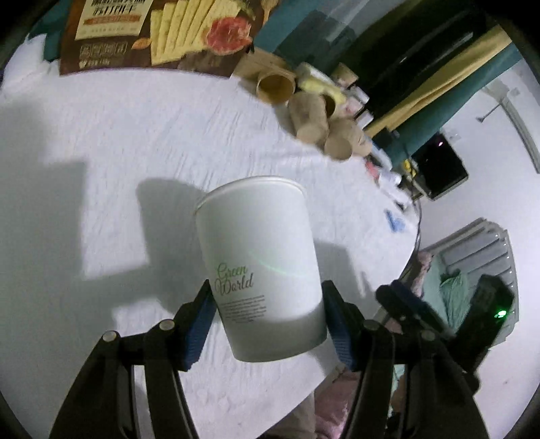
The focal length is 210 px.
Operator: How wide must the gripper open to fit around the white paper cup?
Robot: From the image, the width of the white paper cup is estimated at 53 millimeters.
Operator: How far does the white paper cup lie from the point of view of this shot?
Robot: The white paper cup has a depth from the camera of 88 millimeters.
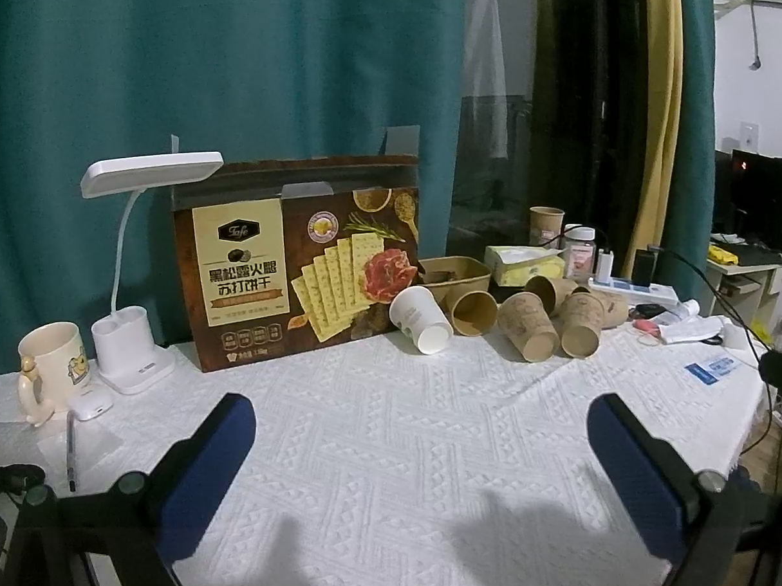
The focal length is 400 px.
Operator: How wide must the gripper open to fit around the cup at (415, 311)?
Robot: From the image, the width of the cup at (415, 311) is estimated at 60 millimeters.
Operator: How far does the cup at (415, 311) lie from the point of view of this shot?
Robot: The cup at (415, 311) has a depth from the camera of 552 millimeters.
